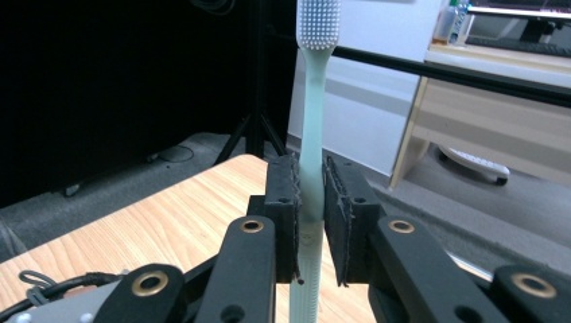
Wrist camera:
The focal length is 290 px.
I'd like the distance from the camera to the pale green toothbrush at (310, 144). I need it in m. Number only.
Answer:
0.103
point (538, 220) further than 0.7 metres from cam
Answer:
yes
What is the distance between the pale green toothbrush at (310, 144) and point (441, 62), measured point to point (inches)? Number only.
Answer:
51.6
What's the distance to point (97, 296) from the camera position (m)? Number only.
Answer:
0.171
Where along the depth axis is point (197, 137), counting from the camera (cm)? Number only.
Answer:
190.7
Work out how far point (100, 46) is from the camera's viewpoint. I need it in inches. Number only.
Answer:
43.9
